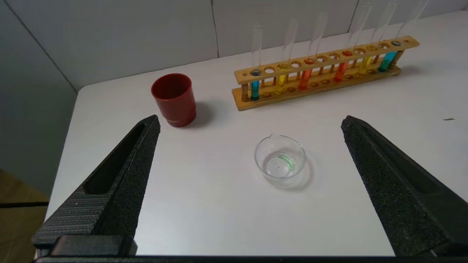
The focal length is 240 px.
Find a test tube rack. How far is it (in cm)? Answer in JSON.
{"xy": [320, 83], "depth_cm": 54.8}
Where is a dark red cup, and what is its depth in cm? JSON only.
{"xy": [171, 88], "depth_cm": 51.5}
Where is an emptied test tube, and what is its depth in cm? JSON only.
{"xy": [309, 60], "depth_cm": 48.9}
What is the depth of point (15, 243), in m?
1.151
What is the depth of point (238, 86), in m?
0.579
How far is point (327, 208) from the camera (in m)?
0.385
